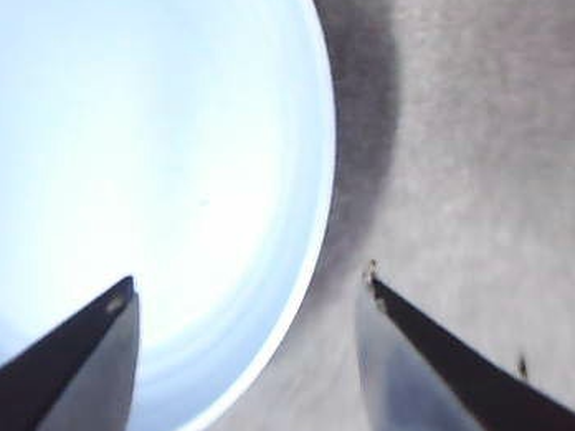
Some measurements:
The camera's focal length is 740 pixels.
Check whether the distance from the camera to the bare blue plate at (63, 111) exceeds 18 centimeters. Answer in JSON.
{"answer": true}

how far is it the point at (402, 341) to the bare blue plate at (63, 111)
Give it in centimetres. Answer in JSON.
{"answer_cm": 18.9}

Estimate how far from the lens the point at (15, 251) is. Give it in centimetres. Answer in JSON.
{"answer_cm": 27.2}

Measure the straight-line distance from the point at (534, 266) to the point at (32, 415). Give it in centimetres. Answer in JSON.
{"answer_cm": 14.9}

